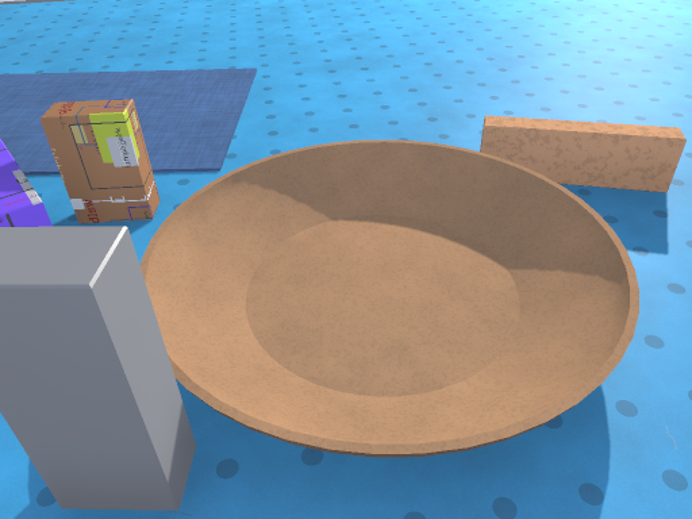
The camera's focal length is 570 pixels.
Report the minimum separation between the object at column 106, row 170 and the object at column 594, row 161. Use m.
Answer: 0.227 metres
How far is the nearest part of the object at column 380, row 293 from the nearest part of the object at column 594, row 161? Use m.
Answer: 0.022 metres
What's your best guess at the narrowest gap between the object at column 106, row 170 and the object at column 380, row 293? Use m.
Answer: 0.043 metres
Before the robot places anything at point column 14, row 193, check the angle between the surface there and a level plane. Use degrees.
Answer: 0°
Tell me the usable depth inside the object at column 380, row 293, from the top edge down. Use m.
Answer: 0.030 metres
